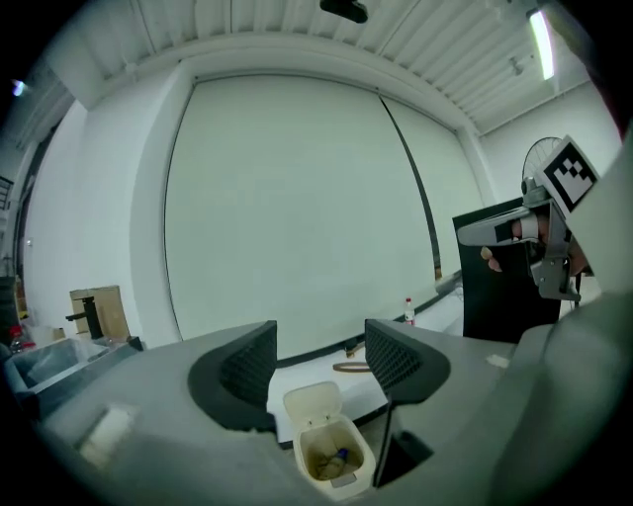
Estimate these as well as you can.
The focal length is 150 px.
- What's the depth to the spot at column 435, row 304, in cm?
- 108.5 cm
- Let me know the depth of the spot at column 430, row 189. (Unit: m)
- 1.100 m
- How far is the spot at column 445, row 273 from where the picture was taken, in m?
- 1.056 m
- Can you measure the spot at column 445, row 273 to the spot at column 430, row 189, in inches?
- 29.7 in
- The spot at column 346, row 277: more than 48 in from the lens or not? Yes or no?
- no
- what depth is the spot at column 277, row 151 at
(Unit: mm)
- 737 mm
